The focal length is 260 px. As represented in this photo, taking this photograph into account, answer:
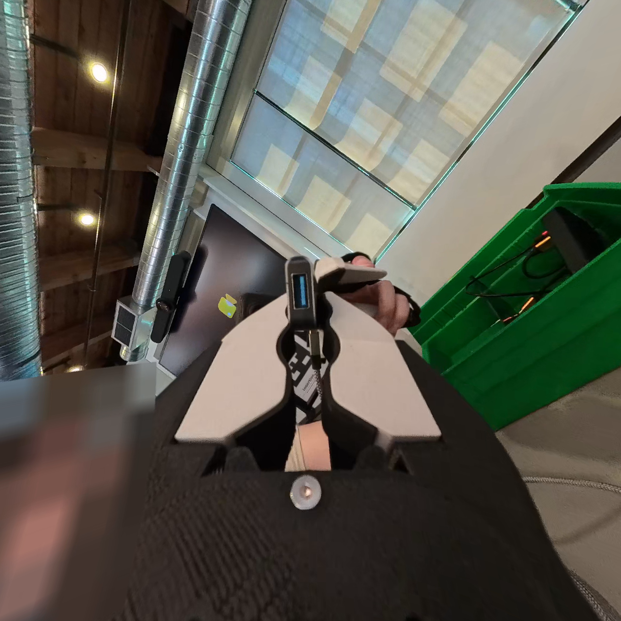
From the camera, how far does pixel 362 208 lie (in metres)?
2.753

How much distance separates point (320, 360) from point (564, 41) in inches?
121.14

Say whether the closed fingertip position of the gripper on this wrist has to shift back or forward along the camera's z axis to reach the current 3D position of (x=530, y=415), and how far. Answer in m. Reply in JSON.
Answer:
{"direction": "forward", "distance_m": 0.133}

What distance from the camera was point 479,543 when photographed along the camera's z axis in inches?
1.72

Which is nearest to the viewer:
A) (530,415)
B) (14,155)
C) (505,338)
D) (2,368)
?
(505,338)

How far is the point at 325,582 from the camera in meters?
0.040

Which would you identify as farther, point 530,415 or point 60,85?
point 60,85

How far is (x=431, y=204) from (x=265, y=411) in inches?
113.41

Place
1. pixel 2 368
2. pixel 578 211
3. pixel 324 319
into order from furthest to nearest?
pixel 2 368, pixel 578 211, pixel 324 319

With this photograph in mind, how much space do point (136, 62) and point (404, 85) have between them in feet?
7.529

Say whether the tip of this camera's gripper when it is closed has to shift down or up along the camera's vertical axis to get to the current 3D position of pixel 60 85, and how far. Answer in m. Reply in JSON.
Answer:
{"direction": "up", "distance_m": 1.660}

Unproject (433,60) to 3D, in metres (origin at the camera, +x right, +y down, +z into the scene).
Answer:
(1.005, -2.042, 2.127)

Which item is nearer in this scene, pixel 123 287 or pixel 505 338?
pixel 505 338

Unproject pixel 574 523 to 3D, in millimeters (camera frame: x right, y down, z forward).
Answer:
(198, 159, 195)

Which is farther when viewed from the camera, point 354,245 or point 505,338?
point 354,245

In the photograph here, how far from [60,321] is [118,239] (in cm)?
127.9

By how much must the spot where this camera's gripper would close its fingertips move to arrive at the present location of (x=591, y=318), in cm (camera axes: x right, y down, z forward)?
(23.7, 1.4, 7.3)

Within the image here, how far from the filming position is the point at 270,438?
7.2 centimetres

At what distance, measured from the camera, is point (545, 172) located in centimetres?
213.3

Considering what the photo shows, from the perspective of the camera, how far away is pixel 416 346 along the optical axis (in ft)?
2.056

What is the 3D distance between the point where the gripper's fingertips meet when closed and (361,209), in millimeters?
2883

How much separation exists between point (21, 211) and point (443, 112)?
3.142 meters

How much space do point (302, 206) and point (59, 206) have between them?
7.611 feet

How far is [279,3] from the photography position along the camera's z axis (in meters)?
2.264

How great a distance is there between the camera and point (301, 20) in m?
2.296

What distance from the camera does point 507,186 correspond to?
2246mm

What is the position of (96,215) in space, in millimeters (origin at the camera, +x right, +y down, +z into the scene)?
(-2311, -1031, 2819)
